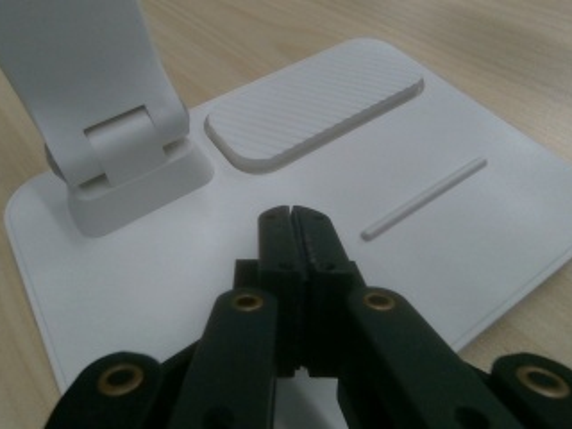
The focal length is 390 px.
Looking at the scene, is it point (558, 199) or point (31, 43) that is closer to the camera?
point (31, 43)

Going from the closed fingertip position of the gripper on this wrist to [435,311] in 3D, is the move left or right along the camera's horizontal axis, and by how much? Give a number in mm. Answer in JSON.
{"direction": "right", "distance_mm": 41}

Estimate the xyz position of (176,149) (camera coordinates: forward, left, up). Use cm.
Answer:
(11.9, 3.4, 2.0)

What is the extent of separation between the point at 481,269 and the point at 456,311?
0.055ft

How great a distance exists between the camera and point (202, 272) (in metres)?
0.112

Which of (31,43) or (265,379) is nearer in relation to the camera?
(265,379)

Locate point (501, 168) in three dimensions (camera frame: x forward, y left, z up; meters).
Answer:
(0.140, -0.074, 0.016)

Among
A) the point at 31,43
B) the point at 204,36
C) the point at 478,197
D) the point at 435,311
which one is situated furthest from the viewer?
the point at 204,36

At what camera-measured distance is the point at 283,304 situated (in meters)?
0.075

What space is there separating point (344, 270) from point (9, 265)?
121 millimetres

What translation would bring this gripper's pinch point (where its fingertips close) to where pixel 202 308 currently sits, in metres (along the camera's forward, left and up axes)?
(-0.007, 0.023, -0.019)

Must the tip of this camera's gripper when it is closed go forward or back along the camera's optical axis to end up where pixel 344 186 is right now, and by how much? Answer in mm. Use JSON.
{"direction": "forward", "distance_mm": 20}

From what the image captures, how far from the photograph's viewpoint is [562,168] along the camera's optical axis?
5.53 inches

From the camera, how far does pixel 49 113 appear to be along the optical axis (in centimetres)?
9.3

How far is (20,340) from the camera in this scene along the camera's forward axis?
0.372ft

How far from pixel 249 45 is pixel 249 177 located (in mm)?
113

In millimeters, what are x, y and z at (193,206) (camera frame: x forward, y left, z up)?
(125, 30, 3)

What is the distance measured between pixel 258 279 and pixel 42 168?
5.15 inches

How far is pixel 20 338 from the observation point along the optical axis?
4.49 inches

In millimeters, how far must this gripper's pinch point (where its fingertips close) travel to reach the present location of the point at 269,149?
37

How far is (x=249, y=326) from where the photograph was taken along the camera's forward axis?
0.061 metres

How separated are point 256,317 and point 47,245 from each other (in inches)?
3.39

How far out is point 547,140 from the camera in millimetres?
169

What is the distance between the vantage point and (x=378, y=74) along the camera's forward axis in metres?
0.161

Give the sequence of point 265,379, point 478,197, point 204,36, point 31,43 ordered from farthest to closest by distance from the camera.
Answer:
point 204,36 → point 478,197 → point 31,43 → point 265,379

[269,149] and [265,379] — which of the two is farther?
[269,149]

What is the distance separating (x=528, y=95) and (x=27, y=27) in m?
0.199
